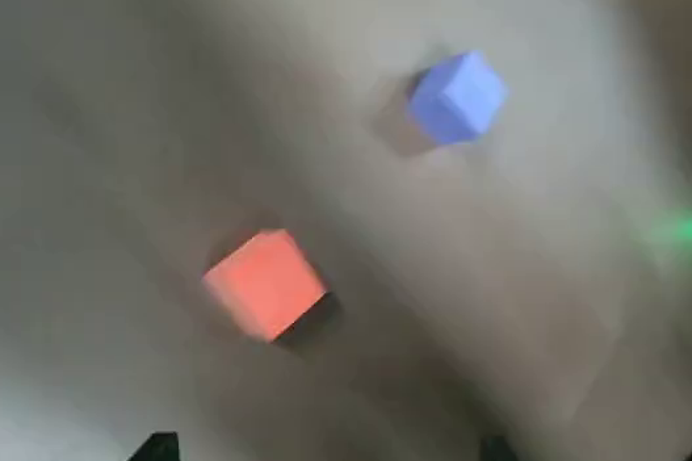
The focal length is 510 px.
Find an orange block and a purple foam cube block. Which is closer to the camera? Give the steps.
Orange block: pixel (265, 283), depth ~ 38.4 cm
Purple foam cube block: pixel (457, 99), depth ~ 46.9 cm
Comparison: 38.4 < 46.9
Closer: orange block
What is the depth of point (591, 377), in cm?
70.8
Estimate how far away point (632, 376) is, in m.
0.760
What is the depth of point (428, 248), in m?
0.544
